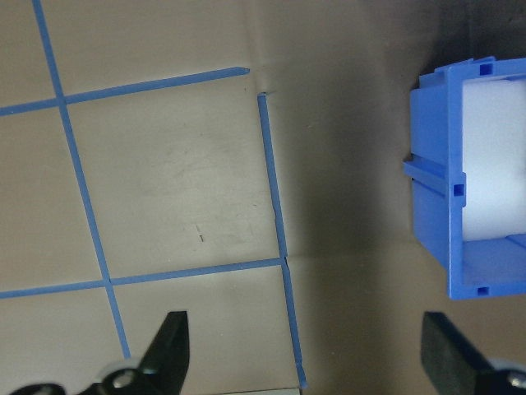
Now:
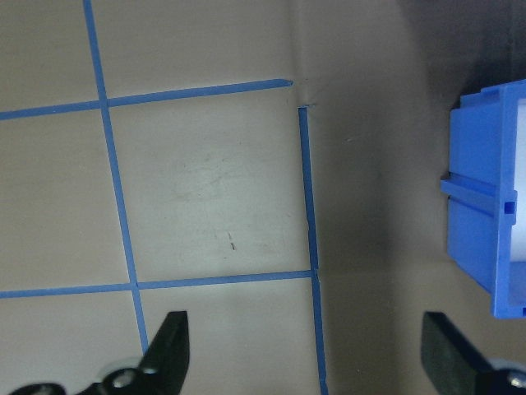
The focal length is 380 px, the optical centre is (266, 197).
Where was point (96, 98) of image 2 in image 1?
[53, 96]
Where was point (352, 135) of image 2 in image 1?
[313, 121]
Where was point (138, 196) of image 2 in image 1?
[103, 193]
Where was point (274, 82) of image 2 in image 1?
[231, 71]
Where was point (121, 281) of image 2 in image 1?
[94, 278]
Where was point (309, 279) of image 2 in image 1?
[279, 266]
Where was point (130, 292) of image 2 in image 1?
[104, 289]
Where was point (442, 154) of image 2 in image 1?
[404, 136]
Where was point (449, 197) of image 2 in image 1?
[412, 179]
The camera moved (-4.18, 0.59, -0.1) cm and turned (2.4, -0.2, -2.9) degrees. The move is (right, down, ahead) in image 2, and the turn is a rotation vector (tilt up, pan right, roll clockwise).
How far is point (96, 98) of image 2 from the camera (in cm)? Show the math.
In image 1: (53, 96)
Lens distortion: small
Corrected for the turn = (53, 96) rotated by (-2.4, 0.2, 2.9) degrees = (62, 103)
Parallax in x = 62 - 96 = -34 px
Pixels from centre = 62 - 266 = -204 px
Depth = (focal length · move right - pixels from centre · move ahead) / parallax = (380 · (-4.18) - (-204) · (-0.1)) / (-34) = (-1588.4 - 20.4) / (-34) = -1608.8 / (-34) = 47.3 cm
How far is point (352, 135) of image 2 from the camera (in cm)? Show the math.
In image 1: (313, 121)
Lens distortion: small
Corrected for the turn = (313, 121) rotated by (-2.4, 0.2, 2.9) degrees = (317, 140)
Parallax in x = 317 - 352 = -35 px
Pixels from centre = 317 - 266 = 51 px
Depth = (focal length · move right - pixels from centre · move ahead) / parallax = (380 · (-4.18) - 51 · (-0.1)) / (-35) = (-1588.4 - (-5.1)) / (-35) = -1583.3 / (-35) = 45.2 cm
